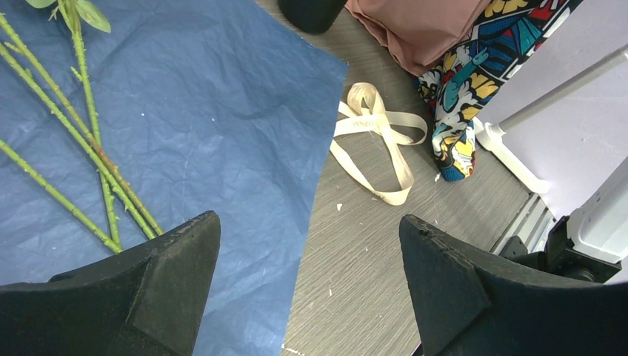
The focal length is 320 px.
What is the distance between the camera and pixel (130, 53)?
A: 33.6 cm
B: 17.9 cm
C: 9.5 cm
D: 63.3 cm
A
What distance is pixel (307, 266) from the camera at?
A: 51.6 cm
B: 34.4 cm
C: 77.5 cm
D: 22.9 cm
B
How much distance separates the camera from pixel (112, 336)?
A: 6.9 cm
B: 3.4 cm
A
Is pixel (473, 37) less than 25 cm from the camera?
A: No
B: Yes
A
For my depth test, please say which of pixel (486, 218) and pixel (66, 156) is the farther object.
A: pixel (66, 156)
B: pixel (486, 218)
B
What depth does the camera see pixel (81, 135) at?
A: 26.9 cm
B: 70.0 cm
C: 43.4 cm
A
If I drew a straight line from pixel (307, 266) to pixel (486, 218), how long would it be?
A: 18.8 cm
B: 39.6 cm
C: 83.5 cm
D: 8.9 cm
B
